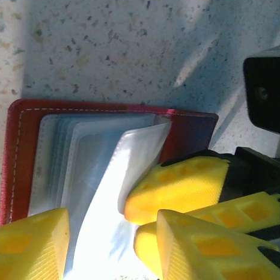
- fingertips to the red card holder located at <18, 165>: 42 mm
